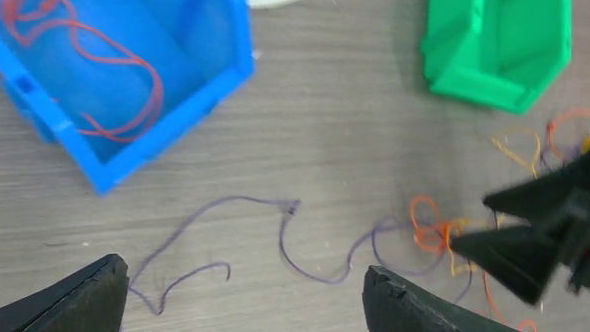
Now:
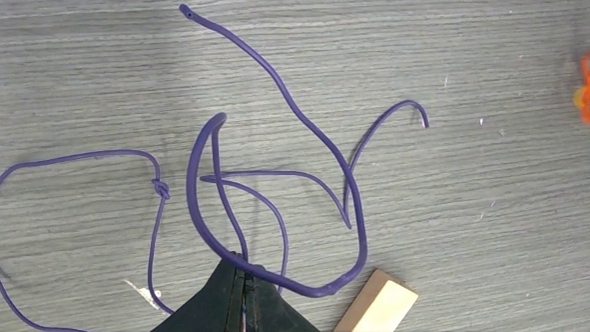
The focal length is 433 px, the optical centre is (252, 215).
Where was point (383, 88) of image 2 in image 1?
[293, 250]
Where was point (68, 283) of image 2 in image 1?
out of view
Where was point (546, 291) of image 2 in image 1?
out of view
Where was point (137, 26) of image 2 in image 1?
[164, 225]
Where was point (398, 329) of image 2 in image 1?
out of view
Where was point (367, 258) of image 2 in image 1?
out of view
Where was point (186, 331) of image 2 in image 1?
on the gripper
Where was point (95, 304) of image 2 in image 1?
out of view
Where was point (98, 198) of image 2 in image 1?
[137, 317]
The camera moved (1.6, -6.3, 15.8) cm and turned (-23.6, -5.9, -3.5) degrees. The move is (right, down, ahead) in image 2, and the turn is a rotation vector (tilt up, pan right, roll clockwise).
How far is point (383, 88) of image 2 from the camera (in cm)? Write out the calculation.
In image 1: (293, 250)
Lens distortion: small
With the camera's turn undone = (293, 250) rotated by (23.6, 5.9, 3.5) degrees = (346, 69)
Shift in x = 346 - 383 = -37 px
Pixels from centre = 346 - 252 = 94 px
Depth = (focal length * move right - pixels from centre * move ahead) / shift = (433 * 1.6 - 94 * 15.8) / (-37) = (692.8 - 1485.2) / (-37) = -792.4 / (-37) = 21.4 cm
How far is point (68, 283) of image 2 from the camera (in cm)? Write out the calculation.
In image 1: out of view, so can't triangulate
Depth ≈ 21.2 cm
